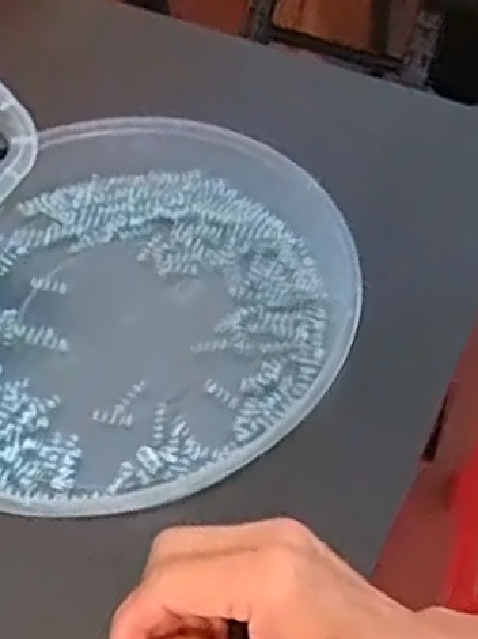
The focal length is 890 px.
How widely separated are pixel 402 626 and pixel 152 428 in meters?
0.152

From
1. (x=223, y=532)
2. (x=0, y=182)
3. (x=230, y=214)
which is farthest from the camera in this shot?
(x=230, y=214)

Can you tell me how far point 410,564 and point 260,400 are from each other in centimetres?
60.5

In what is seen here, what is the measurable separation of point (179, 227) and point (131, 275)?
3.9cm

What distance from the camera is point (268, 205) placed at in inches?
20.02

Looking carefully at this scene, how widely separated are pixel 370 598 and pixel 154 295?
0.207 metres

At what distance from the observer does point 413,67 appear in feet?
2.888

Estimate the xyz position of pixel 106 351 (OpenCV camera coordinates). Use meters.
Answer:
(-0.066, 0.015, 0.465)

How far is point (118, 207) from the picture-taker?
20.37 inches

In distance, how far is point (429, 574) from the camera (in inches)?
37.97

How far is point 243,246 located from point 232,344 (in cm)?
6.4

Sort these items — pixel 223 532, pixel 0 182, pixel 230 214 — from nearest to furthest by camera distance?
1. pixel 223 532
2. pixel 0 182
3. pixel 230 214

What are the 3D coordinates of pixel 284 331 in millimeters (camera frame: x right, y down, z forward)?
(24, 6, 462)

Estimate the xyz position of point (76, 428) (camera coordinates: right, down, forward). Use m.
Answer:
(-0.075, 0.050, 0.437)

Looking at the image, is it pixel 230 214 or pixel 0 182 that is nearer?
pixel 0 182

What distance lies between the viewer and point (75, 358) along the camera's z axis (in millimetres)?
463

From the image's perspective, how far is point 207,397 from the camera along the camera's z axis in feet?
1.456

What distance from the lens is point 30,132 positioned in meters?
0.464

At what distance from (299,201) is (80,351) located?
13.9cm

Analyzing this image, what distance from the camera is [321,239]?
477 millimetres

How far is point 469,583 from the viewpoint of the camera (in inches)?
37.65

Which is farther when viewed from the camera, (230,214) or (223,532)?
(230,214)
